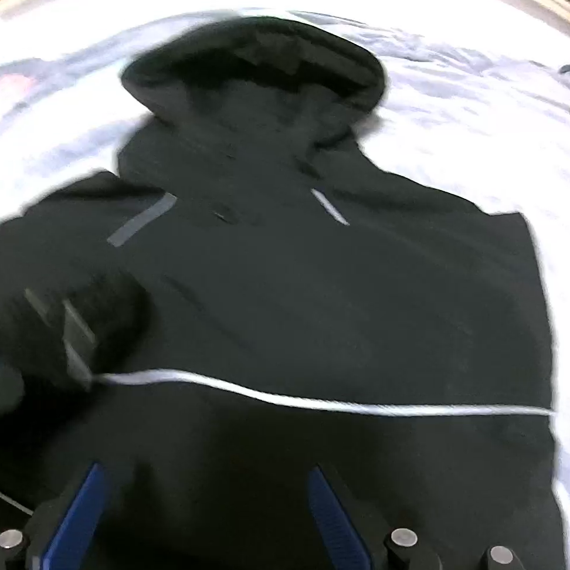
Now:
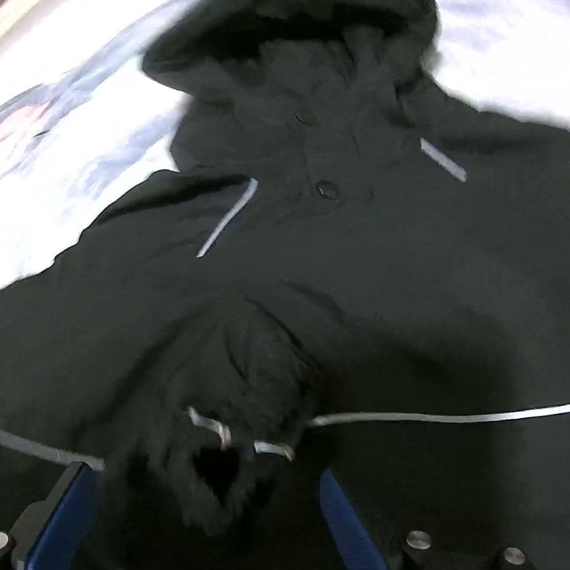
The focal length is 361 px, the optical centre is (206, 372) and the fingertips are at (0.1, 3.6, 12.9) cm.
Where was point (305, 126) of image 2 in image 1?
[226, 159]
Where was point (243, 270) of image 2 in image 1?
[138, 261]
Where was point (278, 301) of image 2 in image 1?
[158, 290]
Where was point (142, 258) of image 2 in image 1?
[64, 237]
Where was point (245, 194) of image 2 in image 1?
[158, 204]
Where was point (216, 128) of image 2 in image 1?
[158, 144]
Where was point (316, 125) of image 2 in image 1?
[235, 160]
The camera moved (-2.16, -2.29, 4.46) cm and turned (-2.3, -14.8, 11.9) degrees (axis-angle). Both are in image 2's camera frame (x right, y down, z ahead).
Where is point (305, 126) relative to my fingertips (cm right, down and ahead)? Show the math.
Match in image 1: (226, 159)
Lens distortion: too large to triangulate
Depth ≈ 19.1 cm
Right of the camera ≈ 6.5 cm
Down from the camera ≈ -16.1 cm
From the fingertips = (right, down, depth) − fingertips = (6.5, -16.1, 19.1) − (0.1, 3.6, 12.9) = (6.4, -19.7, 6.2) cm
Would closing now pinch that exact spot? no
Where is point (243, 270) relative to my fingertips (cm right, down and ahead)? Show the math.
Match in image 1: (138, 261)
Lens distortion: too large to triangulate
Depth ≈ 19.0 cm
Right of the camera = (x − centre x) × depth ÷ focal length = (243 − 206) × 19.0 ÷ 361 = 1.9 cm
Down from the camera = (y − centre y) × depth ÷ focal length = (270 − 372) × 19.0 ÷ 361 = -5.4 cm
From the fingertips = (right, down, depth) − fingertips = (1.9, -5.4, 19.0) − (0.1, 3.6, 12.9) = (1.8, -9.0, 6.1) cm
Would closing now pinch that exact spot? no
